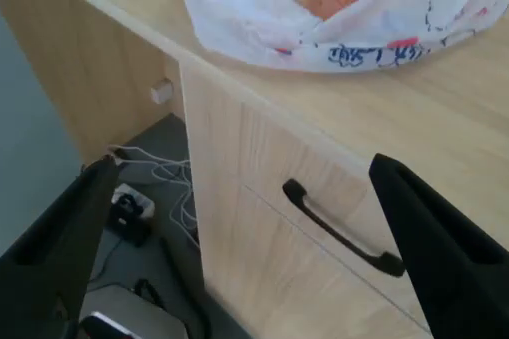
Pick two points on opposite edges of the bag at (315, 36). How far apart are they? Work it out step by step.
Physical size ≈ 25.4 cm
Edges: (197, 36), (470, 36)
Apparent size = 470 − 197 = 273 px
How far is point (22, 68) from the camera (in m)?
1.842
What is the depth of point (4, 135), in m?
1.571
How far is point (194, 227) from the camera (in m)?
1.281
